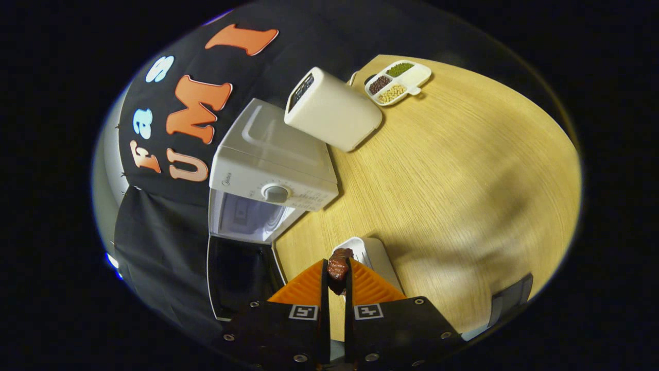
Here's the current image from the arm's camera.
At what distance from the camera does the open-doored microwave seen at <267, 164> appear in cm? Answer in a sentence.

From where the picture was taken, the open-doored microwave seen at <267, 164> is about 24 centimeters away.

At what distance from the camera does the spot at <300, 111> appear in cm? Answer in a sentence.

From where the picture was taken, the spot at <300, 111> is about 24 centimeters away.

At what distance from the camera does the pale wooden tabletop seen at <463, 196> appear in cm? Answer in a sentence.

From where the picture was taken, the pale wooden tabletop seen at <463, 196> is about 16 centimeters away.

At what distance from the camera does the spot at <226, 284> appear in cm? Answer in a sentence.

From where the picture was taken, the spot at <226, 284> is about 30 centimeters away.

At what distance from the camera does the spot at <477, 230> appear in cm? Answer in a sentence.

From where the picture was taken, the spot at <477, 230> is about 14 centimeters away.

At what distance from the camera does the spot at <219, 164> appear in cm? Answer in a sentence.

From where the picture was taken, the spot at <219, 164> is about 20 centimeters away.

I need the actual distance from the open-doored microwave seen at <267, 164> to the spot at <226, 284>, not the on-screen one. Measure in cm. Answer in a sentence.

The open-doored microwave seen at <267, 164> and the spot at <226, 284> sit about 37 centimeters from each other.

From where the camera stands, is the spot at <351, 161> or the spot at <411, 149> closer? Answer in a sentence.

Between the spot at <411, 149> and the spot at <351, 161>, the nearer to the camera turns out to be the spot at <411, 149>.

